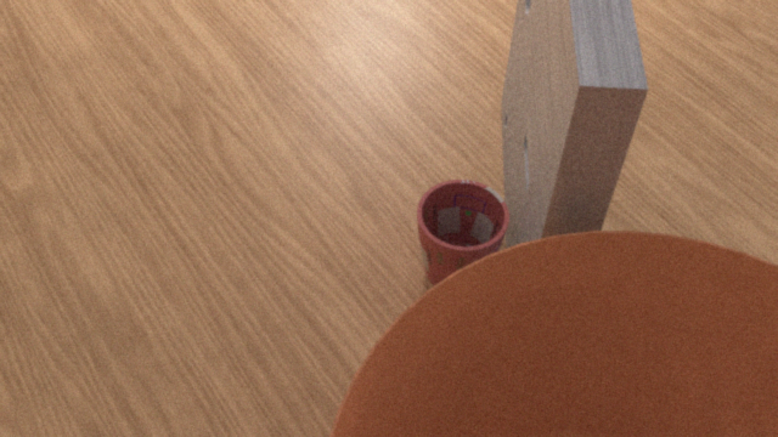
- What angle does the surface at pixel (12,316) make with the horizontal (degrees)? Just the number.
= 0
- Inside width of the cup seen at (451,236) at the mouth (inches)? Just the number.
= 1.8
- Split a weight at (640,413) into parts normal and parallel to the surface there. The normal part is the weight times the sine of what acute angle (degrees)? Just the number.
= 26
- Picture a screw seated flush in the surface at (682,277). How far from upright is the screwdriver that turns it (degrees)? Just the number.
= 86
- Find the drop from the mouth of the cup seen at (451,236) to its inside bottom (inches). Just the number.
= 1.9
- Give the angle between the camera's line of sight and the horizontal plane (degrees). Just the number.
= 51
